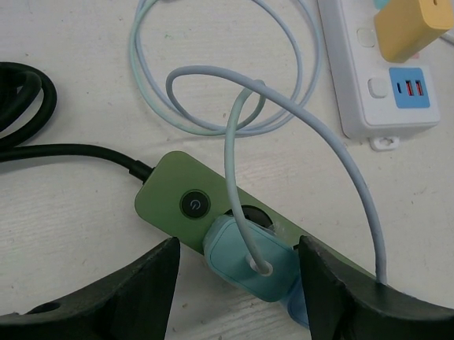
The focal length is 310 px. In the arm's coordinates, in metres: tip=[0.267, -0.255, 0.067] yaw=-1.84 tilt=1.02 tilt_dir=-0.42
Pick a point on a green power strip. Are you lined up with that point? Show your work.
Green power strip: at (182, 197)
Going straight down, the gripper lands at: (239, 242)
Offset right in the image: about -0.028 m
Offset up in the image: about 0.025 m
Image right, in the arm's axes = (cos(yaw), sin(yaw)) = (cos(-1.84), sin(-1.84)) = (-0.266, -0.964)
Image up, in the arm's axes = (-sin(yaw), cos(yaw)) = (0.964, -0.266)
Move = offset right * image right + offset up * image up = -0.028 * (-0.266, -0.964) + 0.025 * (0.964, -0.266) = (0.032, 0.020) m
New position = tip + move = (0.267, -0.255) + (0.032, 0.020) = (0.299, -0.235) m
Distance to move = sqrt(0.032^2 + 0.020^2) = 0.038 m
Lined up (within 0.02 m)? 0.038 >= 0.02, so no
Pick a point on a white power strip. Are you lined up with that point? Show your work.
White power strip: at (387, 100)
Going straight down, the gripper lands at: (239, 242)
Offset right in the image: about 0.119 m
Offset up in the image: about 0.106 m
Image right, in the arm's axes = (cos(yaw), sin(yaw)) = (cos(-1.84), sin(-1.84)) = (-0.266, -0.964)
Image up, in the arm's axes = (-sin(yaw), cos(yaw)) = (0.964, -0.266)
Move = offset right * image right + offset up * image up = 0.119 * (-0.266, -0.964) + 0.106 * (0.964, -0.266) = (0.071, -0.143) m
New position = tip + move = (0.267, -0.255) + (0.071, -0.143) = (0.338, -0.398) m
Distance to move = sqrt(0.071^2 + (-0.143)^2) = 0.160 m
Lined up (within 0.02 m)? 0.160 >= 0.02, so no
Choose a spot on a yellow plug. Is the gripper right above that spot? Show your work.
Yellow plug: at (407, 25)
Going straight down, the gripper lands at: (239, 242)
Offset right in the image: about 0.117 m
Offset up in the image: about 0.146 m
Image right, in the arm's axes = (cos(yaw), sin(yaw)) = (cos(-1.84), sin(-1.84)) = (-0.266, -0.964)
Image up, in the arm's axes = (-sin(yaw), cos(yaw)) = (0.964, -0.266)
Move = offset right * image right + offset up * image up = 0.117 * (-0.266, -0.964) + 0.146 * (0.964, -0.266) = (0.110, -0.152) m
New position = tip + move = (0.267, -0.255) + (0.110, -0.152) = (0.377, -0.407) m
Distance to move = sqrt(0.110^2 + (-0.152)^2) = 0.188 m
Lined up (within 0.02 m)? 0.188 >= 0.02, so no
